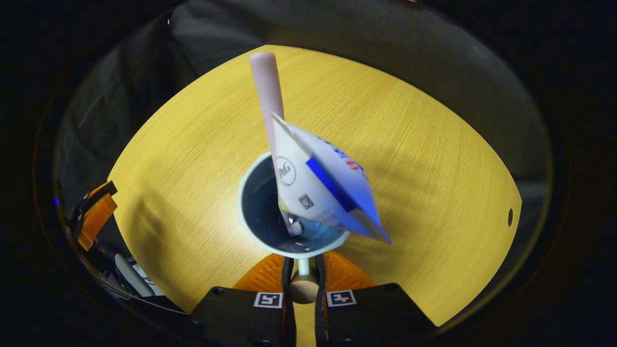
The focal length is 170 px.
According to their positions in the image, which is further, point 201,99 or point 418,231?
point 201,99

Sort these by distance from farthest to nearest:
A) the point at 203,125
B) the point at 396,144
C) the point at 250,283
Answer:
the point at 203,125 → the point at 396,144 → the point at 250,283

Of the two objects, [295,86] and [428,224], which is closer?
[428,224]

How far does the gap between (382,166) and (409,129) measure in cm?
9.4

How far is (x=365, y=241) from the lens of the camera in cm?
15.8

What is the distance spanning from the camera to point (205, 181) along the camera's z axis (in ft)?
0.651

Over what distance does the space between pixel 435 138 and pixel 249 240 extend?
31.5 centimetres

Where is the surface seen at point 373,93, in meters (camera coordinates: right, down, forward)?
(0.115, -0.160, 0.247)

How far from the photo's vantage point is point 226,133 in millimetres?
227

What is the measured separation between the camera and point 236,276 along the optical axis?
146 mm

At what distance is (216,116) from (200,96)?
126 millimetres

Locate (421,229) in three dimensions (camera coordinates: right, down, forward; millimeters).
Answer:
(138, 75, 157)

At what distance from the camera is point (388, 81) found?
0.267m

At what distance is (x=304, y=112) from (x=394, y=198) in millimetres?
182

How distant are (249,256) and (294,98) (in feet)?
0.873

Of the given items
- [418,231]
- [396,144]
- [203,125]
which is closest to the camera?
[418,231]

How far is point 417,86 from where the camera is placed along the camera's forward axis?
27.2 cm

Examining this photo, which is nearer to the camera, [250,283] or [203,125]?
[250,283]

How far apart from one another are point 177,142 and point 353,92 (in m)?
0.332

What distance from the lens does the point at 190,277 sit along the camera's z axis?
0.143 metres

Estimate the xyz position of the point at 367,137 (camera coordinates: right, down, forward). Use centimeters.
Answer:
(8.0, -5.5, 20.9)

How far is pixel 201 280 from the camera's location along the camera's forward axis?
142 millimetres

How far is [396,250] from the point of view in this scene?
0.496 feet
